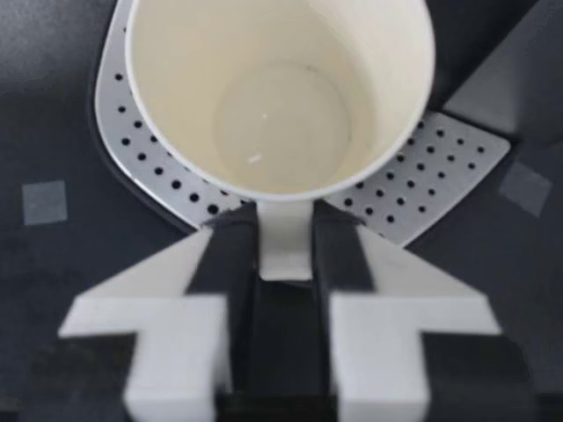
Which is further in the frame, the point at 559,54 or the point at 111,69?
the point at 111,69

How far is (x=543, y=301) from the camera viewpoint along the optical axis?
0.860 ft

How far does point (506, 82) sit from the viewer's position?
0.203 m

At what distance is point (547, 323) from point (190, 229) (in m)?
0.170

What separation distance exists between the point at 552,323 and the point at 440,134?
4.11 inches

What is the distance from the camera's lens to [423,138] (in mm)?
239

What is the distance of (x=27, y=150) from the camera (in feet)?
0.856

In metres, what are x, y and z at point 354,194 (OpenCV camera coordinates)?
(0.032, -0.010, 0.233)

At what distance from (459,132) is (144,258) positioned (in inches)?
5.90

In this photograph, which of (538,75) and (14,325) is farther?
(14,325)

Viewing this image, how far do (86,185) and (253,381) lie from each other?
118 mm

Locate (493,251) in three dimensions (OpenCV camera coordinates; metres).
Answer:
(0.102, 0.015, 0.266)

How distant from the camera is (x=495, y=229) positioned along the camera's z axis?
268 millimetres

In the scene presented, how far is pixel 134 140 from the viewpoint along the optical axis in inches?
9.11

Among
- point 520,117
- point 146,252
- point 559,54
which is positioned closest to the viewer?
point 559,54

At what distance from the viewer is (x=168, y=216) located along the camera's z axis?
0.227m

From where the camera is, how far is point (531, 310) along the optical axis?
0.261 metres

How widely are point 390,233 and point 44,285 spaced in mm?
153

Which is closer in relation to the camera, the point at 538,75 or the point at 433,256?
the point at 538,75

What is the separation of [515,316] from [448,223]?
0.053 m

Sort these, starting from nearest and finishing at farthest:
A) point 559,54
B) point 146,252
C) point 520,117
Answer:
point 559,54
point 520,117
point 146,252

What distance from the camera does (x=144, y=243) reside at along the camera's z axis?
0.842 feet

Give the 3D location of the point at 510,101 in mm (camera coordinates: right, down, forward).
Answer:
(89, -45, 214)
